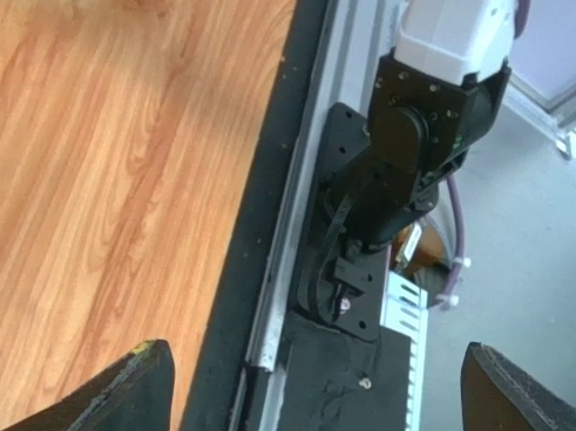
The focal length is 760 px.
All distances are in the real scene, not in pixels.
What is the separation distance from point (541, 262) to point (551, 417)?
2.059ft

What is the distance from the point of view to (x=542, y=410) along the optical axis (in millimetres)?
105

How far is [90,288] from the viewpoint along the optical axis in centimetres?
43.1

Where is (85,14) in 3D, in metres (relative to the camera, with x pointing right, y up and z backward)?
(-0.135, 0.134, -0.525)

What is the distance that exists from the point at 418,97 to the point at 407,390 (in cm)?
20.1

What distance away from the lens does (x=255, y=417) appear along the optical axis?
0.448 metres

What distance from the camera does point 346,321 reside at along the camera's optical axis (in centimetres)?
51.5

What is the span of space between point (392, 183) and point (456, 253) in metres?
0.154

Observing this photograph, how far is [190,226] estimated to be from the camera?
1.610ft

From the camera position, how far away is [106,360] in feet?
1.361

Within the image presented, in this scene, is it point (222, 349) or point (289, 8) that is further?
point (289, 8)

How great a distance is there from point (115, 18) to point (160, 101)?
68 mm

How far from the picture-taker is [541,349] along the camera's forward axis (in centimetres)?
63.5

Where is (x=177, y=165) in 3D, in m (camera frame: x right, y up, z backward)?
(-0.072, 0.032, -0.509)

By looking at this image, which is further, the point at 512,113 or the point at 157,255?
the point at 512,113

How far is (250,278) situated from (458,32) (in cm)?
20.0

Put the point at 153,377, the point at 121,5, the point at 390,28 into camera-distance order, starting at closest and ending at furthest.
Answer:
1. the point at 153,377
2. the point at 121,5
3. the point at 390,28

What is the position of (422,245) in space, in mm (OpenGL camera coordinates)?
(108, -24, -601)

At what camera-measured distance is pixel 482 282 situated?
63.2 cm

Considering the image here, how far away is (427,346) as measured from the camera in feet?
1.833

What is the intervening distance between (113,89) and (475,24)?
0.767ft

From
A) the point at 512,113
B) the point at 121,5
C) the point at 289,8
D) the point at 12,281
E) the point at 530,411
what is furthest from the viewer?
the point at 512,113

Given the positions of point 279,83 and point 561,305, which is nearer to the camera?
point 279,83
